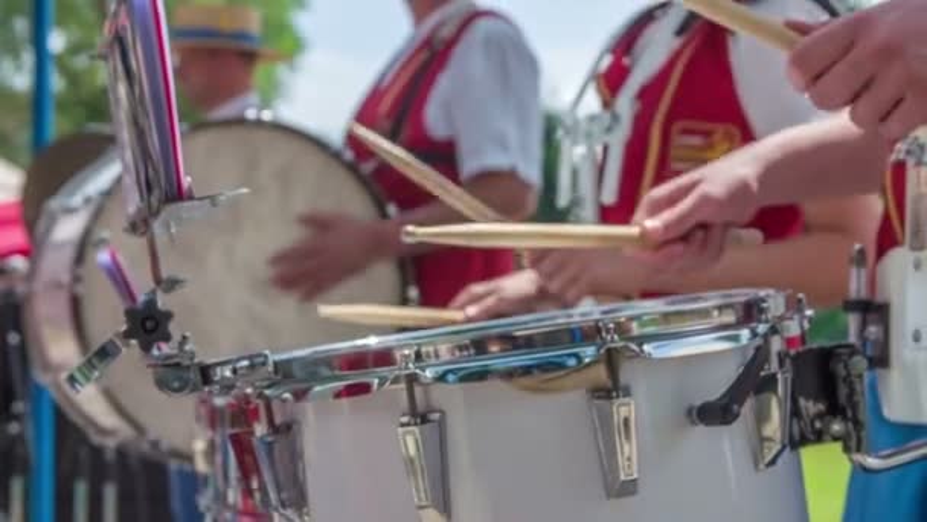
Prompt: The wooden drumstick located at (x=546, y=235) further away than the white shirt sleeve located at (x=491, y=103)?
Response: no

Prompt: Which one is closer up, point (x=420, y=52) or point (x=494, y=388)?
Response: Between point (x=420, y=52) and point (x=494, y=388), the one closer to the camera is point (x=494, y=388).

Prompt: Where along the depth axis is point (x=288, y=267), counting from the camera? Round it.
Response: Point (x=288, y=267) lies at roughly 3.6 m from the camera.

